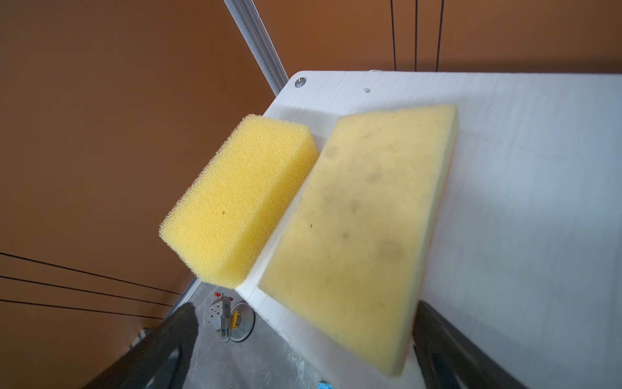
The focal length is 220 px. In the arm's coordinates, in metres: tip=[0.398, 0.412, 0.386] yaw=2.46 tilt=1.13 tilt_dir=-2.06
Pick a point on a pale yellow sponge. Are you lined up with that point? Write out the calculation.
Pale yellow sponge: pixel (219, 224)
Going straight down, the gripper lands at: (306, 314)
Gap right in the picture ~ -0.056 m
Gap up in the picture ~ 0.050 m
Picture right, in the arm's axes = (cos(yaw), sin(yaw)) = (cos(2.46), sin(2.46)) = (-0.777, 0.630)
Picture up, in the arm's axes = (-sin(yaw), cos(yaw)) = (-0.630, -0.777)
Move = gap right * picture right + gap up * picture up = -0.056 * (-0.777, 0.630) + 0.050 * (-0.630, -0.777) = (0.012, -0.074) m
Target = tip + move = (0.398, 0.412) + (0.012, -0.074) = (0.410, 0.338) m
Distance to move = sqrt(0.012**2 + (-0.074)**2) = 0.075 m
Lined up (within 0.02 m)? 0.075 >= 0.02, so no
